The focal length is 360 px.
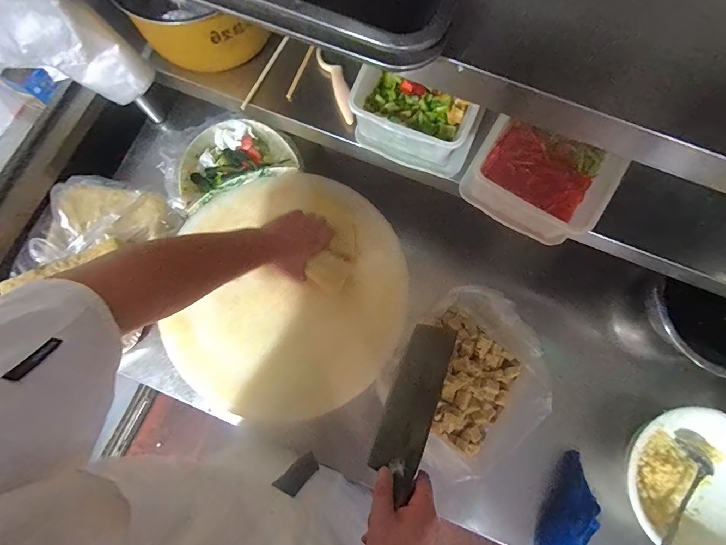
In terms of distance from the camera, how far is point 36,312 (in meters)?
0.29

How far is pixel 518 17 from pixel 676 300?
25.09 inches

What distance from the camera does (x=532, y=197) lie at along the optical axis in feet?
1.72

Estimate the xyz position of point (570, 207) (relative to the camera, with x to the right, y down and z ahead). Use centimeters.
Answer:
(29.9, -9.4, 51.4)

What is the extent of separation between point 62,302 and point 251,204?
16.63 inches

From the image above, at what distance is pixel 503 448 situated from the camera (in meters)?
0.55

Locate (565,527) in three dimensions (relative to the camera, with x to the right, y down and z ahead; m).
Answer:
(0.364, 0.458, 0.643)

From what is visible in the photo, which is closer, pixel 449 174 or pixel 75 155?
pixel 449 174

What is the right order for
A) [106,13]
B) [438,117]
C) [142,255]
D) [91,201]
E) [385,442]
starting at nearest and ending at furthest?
[142,255], [385,442], [438,117], [106,13], [91,201]

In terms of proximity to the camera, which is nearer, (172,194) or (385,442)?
(385,442)

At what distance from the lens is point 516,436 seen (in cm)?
55.0

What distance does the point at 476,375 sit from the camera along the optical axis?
2.188 ft

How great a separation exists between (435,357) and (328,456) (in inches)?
14.80

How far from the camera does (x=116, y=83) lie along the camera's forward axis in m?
0.57

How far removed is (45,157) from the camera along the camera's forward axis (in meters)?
0.71

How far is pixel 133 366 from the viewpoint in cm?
72.7

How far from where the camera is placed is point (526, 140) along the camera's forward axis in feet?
1.75

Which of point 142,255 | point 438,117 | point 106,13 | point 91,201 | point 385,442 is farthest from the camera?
point 91,201

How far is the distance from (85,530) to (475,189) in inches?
21.69

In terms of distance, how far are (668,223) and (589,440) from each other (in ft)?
1.59

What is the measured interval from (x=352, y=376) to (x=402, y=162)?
0.38 m

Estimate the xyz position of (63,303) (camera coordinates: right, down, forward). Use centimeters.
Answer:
(-25.9, 2.7, 30.9)

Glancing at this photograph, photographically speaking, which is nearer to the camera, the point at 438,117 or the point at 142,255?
the point at 142,255
